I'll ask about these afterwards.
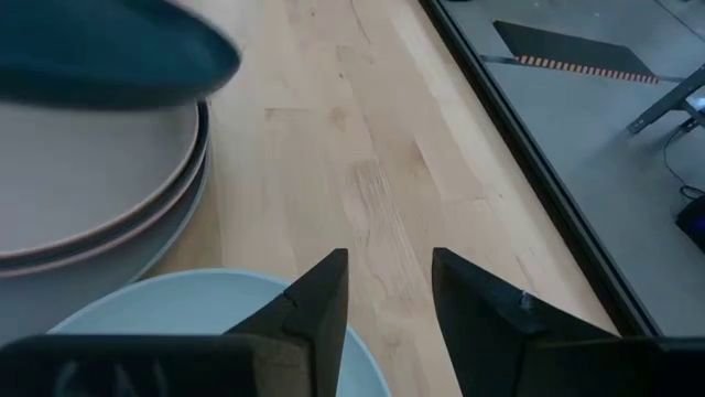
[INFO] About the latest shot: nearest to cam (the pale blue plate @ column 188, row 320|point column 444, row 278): Point column 444, row 278.
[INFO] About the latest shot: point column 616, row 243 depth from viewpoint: 1622 millimetres.
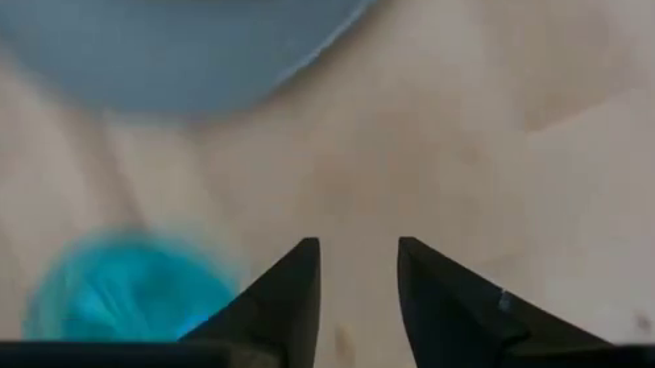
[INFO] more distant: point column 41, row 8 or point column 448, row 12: Point column 41, row 8.
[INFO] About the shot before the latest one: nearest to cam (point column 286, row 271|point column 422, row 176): Point column 286, row 271.
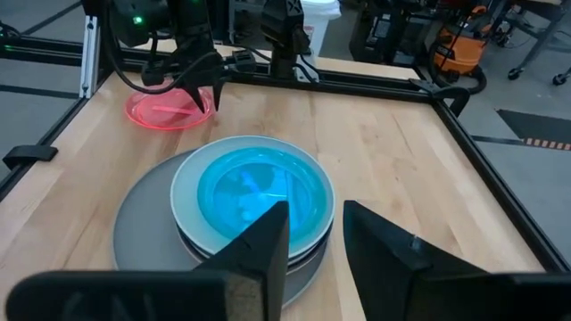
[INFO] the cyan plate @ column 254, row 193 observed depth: 367 millimetres.
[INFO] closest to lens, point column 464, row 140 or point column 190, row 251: Point column 190, row 251.
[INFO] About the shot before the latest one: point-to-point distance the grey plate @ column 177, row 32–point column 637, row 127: 199 millimetres.
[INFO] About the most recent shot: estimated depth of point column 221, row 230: 306 millimetres.
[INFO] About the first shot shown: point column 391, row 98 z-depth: 368 millimetres.
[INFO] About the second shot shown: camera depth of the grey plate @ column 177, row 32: 197 millimetres.
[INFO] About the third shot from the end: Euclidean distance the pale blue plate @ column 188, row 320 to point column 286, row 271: 64 millimetres.
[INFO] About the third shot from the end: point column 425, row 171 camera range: 324 millimetres.
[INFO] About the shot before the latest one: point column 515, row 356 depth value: 55 millimetres.
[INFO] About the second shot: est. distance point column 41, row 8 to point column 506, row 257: 252 millimetres.
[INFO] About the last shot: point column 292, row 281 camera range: 316 millimetres.
